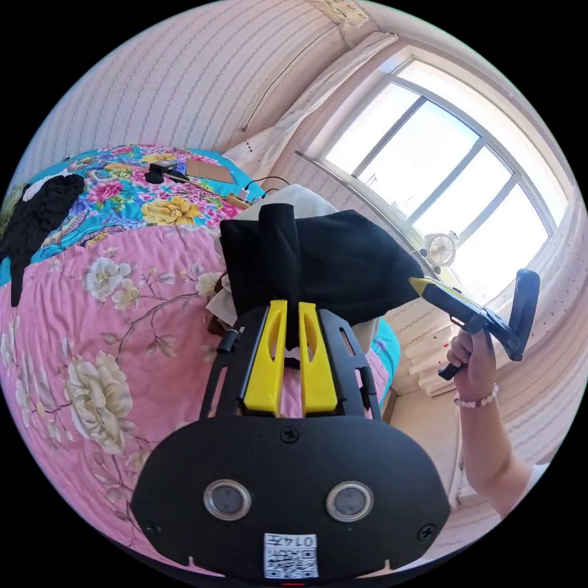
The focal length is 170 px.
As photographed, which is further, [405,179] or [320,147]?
[320,147]

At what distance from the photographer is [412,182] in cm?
113.5

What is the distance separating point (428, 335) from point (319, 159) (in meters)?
2.085

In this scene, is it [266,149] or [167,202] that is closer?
[167,202]

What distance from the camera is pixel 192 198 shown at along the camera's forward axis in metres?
0.650

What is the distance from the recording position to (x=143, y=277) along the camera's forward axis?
337 mm

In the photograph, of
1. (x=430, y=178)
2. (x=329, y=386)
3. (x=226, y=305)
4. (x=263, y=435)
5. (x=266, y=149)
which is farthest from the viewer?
(x=266, y=149)

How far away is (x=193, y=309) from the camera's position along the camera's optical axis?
0.390m

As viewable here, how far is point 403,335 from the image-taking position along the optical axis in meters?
1.455

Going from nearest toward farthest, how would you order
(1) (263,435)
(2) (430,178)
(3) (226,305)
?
(1) (263,435)
(3) (226,305)
(2) (430,178)

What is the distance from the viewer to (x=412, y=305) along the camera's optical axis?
4.376 feet

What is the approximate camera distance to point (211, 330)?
385mm

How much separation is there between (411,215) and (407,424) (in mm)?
2015

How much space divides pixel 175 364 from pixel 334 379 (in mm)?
368

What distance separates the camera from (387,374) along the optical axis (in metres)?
0.646

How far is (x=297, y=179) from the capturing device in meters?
1.589

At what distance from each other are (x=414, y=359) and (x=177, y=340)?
181.5cm

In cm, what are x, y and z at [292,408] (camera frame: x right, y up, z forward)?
(-1.0, -26.5, 37.4)

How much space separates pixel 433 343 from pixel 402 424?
90.1cm

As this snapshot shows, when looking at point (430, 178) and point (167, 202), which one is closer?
point (167, 202)

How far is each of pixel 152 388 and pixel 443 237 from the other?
177.9cm

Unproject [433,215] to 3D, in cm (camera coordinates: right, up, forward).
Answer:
(121.9, 75.7, 113.5)

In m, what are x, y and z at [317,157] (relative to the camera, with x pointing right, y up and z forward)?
(0.233, 1.568, 1.507)
